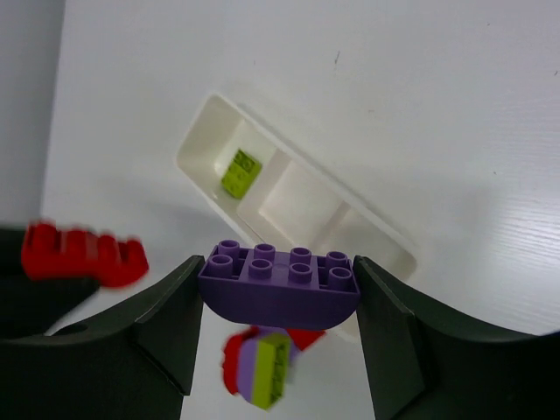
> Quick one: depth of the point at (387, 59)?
33.4 centimetres
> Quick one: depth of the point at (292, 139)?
38.1 centimetres
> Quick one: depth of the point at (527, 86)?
27.9 centimetres
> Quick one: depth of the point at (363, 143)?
34.4 centimetres
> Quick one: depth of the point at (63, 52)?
61.1 centimetres
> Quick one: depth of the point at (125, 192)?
51.9 centimetres
